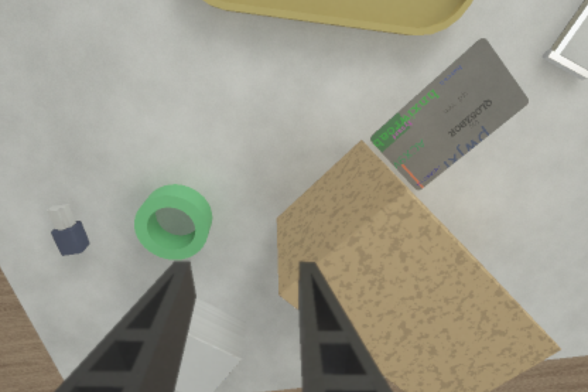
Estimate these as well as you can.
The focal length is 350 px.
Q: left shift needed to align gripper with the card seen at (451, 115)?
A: No.
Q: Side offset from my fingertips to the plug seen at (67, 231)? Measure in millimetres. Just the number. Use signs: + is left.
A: 135
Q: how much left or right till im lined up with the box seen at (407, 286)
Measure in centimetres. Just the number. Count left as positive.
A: -7.2
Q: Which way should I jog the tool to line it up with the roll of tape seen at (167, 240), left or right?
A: left
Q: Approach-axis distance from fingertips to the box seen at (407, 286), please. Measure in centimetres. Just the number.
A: 5.4
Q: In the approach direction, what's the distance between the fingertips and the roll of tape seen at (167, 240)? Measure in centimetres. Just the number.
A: 12.2
